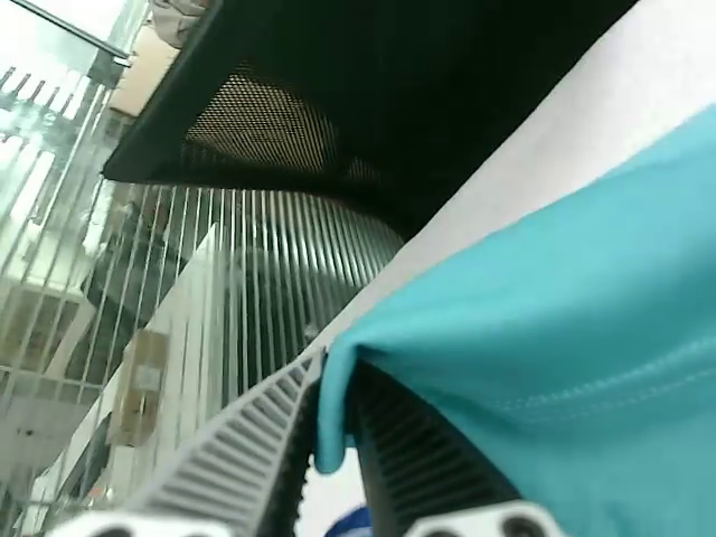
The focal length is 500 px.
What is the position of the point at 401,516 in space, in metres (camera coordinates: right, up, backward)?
(0.007, -0.040, -0.081)

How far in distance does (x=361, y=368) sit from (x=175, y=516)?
5.4 centimetres

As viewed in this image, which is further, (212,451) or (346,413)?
(346,413)

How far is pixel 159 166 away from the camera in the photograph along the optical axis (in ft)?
1.72

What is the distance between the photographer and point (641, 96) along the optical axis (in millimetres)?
322

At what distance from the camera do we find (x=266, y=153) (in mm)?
569

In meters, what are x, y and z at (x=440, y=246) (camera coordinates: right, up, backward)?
(0.068, 0.019, -0.428)

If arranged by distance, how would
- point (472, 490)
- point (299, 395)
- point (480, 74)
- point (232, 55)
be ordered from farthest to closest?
1. point (480, 74)
2. point (232, 55)
3. point (299, 395)
4. point (472, 490)

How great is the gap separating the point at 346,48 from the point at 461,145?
173 mm

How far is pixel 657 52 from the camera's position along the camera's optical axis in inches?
12.75

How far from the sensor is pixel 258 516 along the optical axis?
0.08 metres

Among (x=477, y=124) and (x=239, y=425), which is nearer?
(x=239, y=425)

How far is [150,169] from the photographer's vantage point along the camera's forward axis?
528 millimetres

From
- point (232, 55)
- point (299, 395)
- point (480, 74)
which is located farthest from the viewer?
point (480, 74)

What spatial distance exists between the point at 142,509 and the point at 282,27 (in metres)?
0.40

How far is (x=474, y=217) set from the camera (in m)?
0.41

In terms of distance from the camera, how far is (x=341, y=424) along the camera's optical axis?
4.54 inches

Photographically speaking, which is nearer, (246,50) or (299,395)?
(299,395)

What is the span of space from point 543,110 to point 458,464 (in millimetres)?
357

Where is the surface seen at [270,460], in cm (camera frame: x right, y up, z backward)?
(-1.6, -3.4, -9.1)

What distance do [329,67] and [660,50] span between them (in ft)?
0.86

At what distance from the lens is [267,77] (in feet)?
1.50

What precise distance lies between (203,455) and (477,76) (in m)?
0.46
